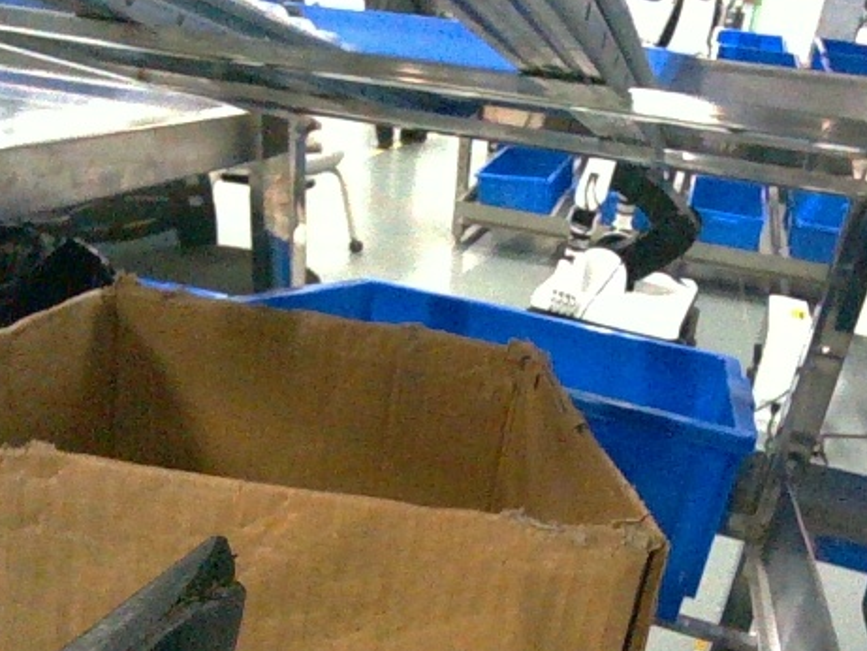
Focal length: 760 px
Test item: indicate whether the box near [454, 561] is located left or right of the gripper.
left

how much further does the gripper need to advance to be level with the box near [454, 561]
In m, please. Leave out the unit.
0.116

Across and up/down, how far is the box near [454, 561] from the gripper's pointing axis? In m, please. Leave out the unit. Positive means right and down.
[-0.020, 0.107]

